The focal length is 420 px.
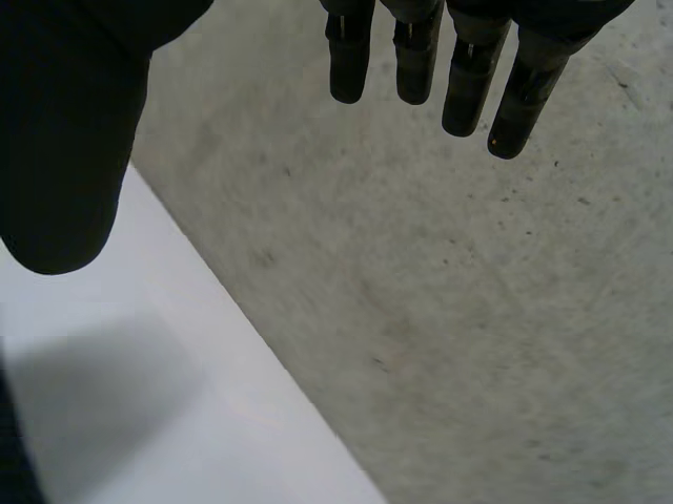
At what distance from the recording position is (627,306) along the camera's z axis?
519 millimetres

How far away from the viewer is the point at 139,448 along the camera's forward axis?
0.893ft

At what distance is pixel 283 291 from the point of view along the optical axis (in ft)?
1.868

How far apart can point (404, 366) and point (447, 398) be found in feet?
0.232

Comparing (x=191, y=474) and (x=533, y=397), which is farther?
(x=533, y=397)

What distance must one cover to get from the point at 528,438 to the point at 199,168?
0.573m

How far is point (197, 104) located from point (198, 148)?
6.0 centimetres

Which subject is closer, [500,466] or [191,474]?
[191,474]

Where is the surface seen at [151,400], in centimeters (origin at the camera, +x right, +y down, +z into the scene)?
(-13.7, 11.5, 31.1)

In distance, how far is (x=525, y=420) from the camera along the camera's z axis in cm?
54.1

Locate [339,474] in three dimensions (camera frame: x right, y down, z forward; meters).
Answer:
(0.008, 0.274, 0.499)

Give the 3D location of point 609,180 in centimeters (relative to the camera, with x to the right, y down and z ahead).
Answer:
(34.5, -8.6, 51.3)

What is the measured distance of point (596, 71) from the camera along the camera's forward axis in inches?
19.98

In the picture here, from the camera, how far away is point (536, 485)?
544mm

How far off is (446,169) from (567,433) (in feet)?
1.243

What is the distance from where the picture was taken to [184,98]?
1.869 ft

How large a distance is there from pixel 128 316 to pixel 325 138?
32.9cm

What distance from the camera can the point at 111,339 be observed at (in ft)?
1.040

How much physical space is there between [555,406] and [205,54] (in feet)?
2.177

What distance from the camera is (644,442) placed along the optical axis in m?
0.525

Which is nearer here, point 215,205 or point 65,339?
point 65,339
